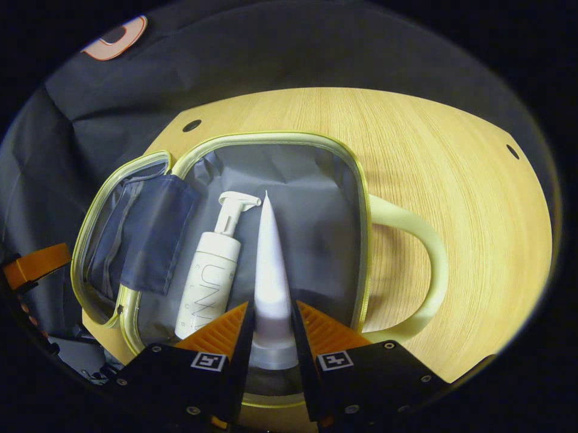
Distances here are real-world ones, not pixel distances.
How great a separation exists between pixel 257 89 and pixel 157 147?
0.980 feet

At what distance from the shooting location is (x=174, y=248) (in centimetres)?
19.1

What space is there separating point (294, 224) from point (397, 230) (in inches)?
4.47

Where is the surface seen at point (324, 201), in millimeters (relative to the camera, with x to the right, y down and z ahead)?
(39, -18, 210)

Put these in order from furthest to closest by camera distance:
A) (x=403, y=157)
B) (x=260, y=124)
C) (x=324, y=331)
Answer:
(x=260, y=124) > (x=403, y=157) > (x=324, y=331)

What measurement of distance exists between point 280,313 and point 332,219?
0.12 meters

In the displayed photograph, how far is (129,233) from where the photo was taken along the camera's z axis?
21.1 cm

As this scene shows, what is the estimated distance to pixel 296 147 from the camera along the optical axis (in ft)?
0.63

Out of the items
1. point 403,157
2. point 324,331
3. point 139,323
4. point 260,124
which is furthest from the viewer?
point 260,124

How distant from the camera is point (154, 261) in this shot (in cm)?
16.2

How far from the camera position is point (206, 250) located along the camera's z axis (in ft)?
0.56

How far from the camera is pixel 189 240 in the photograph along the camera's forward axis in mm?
205

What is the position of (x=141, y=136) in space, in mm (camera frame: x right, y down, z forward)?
(-498, -326, 468)

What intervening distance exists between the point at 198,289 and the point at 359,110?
1.278 ft

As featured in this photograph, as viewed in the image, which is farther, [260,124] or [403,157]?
[260,124]

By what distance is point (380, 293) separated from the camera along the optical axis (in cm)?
15.9

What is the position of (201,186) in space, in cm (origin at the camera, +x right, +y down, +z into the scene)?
(-11.4, -4.6, 23.4)

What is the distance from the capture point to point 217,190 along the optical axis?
0.799 ft

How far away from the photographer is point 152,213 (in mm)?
173

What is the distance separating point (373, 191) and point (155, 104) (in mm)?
607

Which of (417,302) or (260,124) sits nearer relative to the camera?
(417,302)

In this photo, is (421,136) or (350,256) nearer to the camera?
(350,256)
